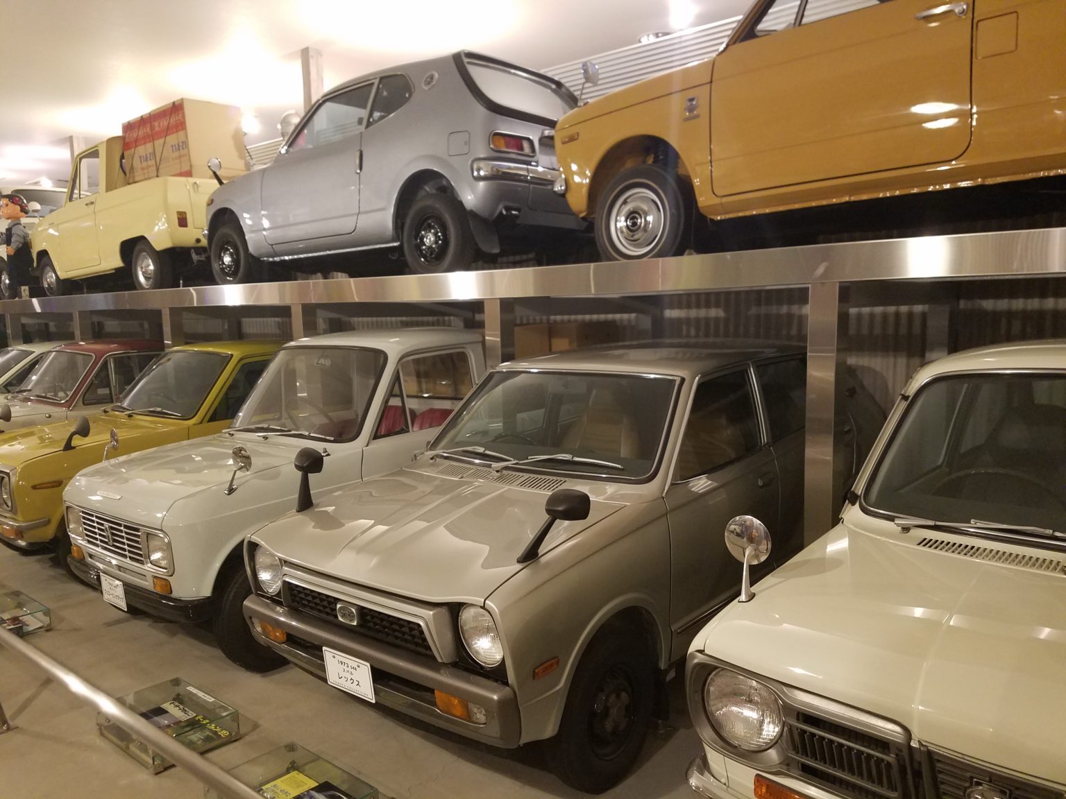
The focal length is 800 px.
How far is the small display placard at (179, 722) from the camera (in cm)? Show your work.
Endpoints: (97, 719), (241, 735)
Real size ≈ 50.1 cm
Apparent size = √((241 - 97)² + (735 - 719)²) = 145 px
Depth = focal length · real size / apparent size = 800 · 50.1 / 145 = 276.4 cm
